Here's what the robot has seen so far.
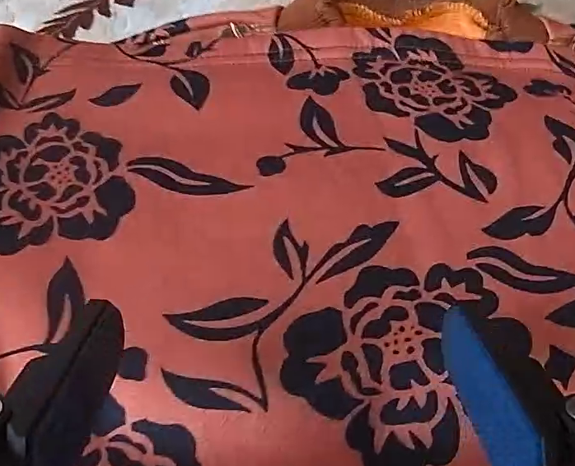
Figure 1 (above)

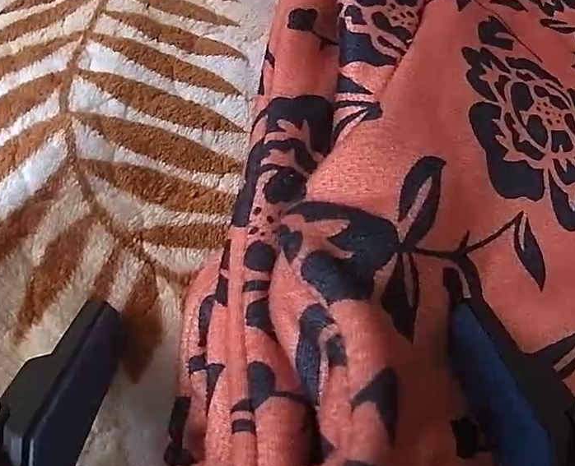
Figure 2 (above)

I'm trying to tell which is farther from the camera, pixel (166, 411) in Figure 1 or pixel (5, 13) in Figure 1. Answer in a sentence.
Pixel (5, 13) in Figure 1 is the farther one.
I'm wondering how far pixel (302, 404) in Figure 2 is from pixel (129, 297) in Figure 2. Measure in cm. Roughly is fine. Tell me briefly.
~6 cm
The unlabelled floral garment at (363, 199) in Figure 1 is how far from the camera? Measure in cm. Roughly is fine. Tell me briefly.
Approximately 19 cm.
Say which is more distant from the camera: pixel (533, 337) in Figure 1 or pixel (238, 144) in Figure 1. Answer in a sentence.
The more distant is pixel (238, 144) in Figure 1.
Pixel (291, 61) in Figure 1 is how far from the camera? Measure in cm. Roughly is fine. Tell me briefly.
Close to 24 cm.
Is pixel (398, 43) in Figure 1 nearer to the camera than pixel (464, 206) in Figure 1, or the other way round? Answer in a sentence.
Pixel (464, 206) in Figure 1 is nearer the lens.
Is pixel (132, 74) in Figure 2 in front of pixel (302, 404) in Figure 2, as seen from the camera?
No.
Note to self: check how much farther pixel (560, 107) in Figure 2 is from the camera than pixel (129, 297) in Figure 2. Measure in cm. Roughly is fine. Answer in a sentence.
Pixel (560, 107) in Figure 2 sits 3 cm further back.
